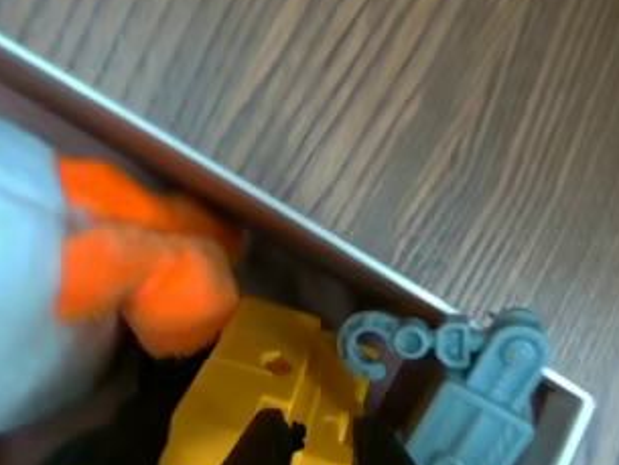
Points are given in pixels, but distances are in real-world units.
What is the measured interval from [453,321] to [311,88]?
0.117 metres

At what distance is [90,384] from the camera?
0.145m

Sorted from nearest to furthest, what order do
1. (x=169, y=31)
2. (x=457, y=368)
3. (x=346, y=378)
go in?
(x=457, y=368)
(x=346, y=378)
(x=169, y=31)

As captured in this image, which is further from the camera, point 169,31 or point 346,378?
point 169,31

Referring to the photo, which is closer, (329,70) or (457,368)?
(457,368)

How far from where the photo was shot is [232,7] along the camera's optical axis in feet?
0.678

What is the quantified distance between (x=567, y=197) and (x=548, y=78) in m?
0.043

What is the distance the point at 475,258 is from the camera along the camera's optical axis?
224 mm

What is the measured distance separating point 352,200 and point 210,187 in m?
0.077

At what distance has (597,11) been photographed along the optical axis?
231mm

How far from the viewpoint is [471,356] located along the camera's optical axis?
116 millimetres

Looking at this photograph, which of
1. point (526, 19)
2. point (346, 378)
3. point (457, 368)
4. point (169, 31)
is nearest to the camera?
point (457, 368)

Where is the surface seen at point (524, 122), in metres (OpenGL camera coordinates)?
(0.075, 0.038, -0.227)

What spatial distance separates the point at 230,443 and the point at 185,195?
0.083m

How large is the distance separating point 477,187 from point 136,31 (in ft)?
0.400

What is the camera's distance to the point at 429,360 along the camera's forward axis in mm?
121

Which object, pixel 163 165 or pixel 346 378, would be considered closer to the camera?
pixel 346 378

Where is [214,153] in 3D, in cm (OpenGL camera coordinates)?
(-3.0, 2.5, -20.6)

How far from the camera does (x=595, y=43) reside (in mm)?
231

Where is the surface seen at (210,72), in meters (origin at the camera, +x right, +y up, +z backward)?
(-0.031, 0.050, -0.205)

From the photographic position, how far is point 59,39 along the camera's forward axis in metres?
0.196

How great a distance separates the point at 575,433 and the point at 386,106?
123 millimetres

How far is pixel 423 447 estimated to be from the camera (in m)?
0.117
